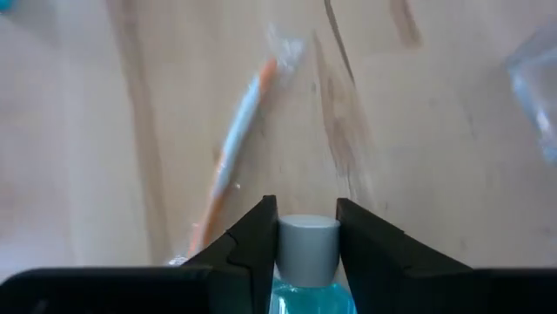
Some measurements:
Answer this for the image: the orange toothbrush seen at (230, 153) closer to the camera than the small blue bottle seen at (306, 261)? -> nope
